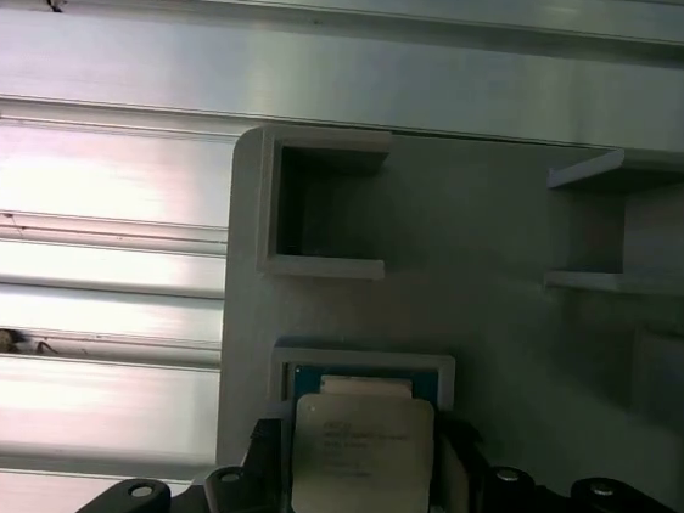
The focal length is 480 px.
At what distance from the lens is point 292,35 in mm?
164

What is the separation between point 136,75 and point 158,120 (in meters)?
0.017

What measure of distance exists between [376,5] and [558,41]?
6.5 cm

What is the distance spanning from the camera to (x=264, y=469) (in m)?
0.114

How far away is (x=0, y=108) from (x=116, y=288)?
7.4 centimetres

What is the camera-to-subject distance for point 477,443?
132 mm

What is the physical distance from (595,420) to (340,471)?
0.090 m

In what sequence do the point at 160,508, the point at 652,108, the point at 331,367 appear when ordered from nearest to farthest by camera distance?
the point at 160,508
the point at 331,367
the point at 652,108

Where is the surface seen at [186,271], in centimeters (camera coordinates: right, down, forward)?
(-5.3, 0.5, 16.4)

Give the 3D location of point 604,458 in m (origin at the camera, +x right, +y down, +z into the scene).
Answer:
(0.090, 0.070, 0.166)

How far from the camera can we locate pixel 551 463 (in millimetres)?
166

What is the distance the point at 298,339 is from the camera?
0.522ft

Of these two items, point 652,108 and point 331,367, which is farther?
point 652,108

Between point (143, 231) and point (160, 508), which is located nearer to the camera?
point (160, 508)

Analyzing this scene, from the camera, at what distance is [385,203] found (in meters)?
0.161

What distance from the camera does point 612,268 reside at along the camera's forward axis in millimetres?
165

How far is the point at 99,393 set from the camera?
163mm

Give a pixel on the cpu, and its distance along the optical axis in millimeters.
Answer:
(363,440), 146 millimeters
